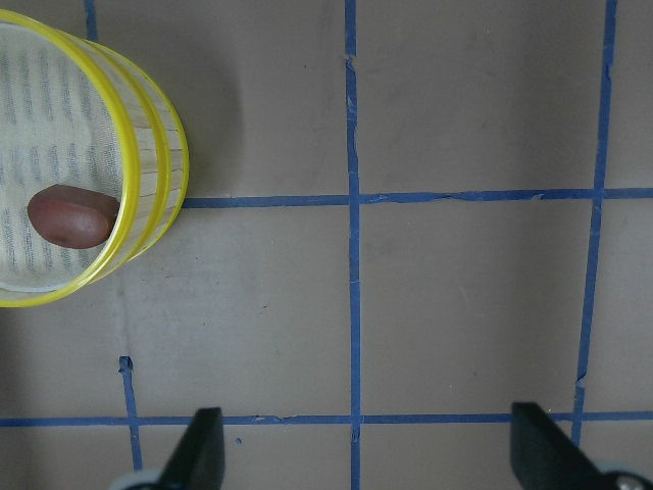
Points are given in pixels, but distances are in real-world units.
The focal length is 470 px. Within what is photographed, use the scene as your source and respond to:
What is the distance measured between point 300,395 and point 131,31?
15.75 inches

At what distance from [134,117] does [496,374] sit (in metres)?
0.422

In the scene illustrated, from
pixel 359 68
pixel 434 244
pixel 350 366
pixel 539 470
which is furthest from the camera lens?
pixel 350 366

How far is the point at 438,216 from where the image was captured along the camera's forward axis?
467 mm

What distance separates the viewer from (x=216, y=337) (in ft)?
1.645

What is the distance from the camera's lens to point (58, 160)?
385 millimetres

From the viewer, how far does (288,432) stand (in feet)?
1.707

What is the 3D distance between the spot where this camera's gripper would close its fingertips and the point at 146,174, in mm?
283

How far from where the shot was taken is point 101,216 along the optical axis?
1.182 feet

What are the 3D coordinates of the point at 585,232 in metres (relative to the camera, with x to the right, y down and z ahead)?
(0.252, -0.013, 0.466)

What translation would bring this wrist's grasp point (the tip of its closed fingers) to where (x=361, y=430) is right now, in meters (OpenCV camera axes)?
(0.024, 0.144, 0.357)

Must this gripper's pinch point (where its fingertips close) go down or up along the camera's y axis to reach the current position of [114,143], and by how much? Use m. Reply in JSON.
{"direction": "up", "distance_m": 0.139}

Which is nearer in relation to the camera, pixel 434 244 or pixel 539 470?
pixel 539 470

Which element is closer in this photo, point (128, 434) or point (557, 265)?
point (557, 265)

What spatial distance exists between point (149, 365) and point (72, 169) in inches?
8.99

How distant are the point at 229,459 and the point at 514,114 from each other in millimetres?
469

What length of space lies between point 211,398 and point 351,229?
24.0 centimetres

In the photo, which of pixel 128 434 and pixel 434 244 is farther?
pixel 128 434

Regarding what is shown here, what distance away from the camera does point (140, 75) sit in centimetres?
42.4

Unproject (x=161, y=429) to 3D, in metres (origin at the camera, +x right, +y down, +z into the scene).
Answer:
(-0.184, 0.204, 0.524)

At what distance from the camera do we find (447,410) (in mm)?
509

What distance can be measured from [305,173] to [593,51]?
0.947 feet

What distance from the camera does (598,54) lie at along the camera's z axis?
43.5 cm

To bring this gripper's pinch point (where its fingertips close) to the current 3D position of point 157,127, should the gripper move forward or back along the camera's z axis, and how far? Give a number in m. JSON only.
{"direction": "forward", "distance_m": 0.238}

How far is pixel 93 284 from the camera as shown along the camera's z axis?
494 millimetres

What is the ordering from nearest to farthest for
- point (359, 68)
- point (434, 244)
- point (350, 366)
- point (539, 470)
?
point (539, 470), point (359, 68), point (434, 244), point (350, 366)

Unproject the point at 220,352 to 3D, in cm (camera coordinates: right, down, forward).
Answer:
(-11.5, 11.4, 50.5)
